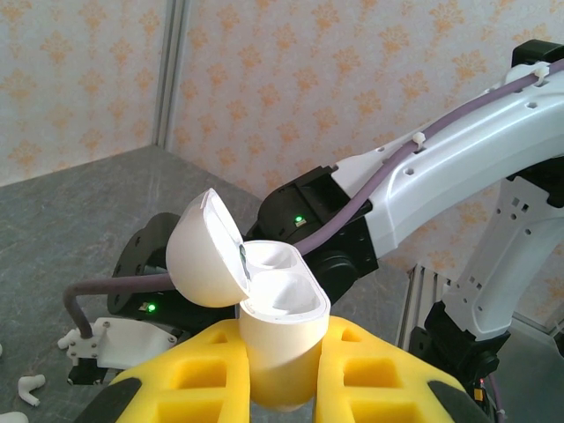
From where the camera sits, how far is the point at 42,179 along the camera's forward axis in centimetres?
64.7

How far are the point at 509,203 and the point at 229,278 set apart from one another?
1.171 feet

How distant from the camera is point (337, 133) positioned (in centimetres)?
75.1

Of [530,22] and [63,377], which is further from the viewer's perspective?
[530,22]

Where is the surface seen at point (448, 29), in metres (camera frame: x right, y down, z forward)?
(0.302, -0.322, 0.606)

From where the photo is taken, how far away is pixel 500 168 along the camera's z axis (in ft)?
0.787

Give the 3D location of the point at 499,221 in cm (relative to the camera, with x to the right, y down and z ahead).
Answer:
(22.8, 1.0, 35.5)

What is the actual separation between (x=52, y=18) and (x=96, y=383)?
2.004 ft

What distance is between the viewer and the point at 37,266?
478 mm

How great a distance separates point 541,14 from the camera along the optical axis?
1.806 feet

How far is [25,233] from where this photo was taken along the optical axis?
521 mm

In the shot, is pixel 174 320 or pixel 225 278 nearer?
pixel 225 278

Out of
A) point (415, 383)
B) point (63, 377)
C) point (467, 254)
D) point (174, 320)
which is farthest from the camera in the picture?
point (467, 254)

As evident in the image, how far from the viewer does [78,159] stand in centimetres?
74.9

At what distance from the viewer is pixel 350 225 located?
0.214 meters

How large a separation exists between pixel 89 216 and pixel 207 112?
1.316 feet

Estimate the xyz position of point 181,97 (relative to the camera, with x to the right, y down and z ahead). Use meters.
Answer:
(-0.245, -0.293, 0.882)

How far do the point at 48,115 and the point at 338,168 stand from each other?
63.6 centimetres

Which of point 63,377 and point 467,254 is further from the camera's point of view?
point 467,254

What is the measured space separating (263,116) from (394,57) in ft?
1.008

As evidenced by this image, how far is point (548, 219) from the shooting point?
31.0cm

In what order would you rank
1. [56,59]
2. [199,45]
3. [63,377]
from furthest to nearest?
[199,45]
[56,59]
[63,377]

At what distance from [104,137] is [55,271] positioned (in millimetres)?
406
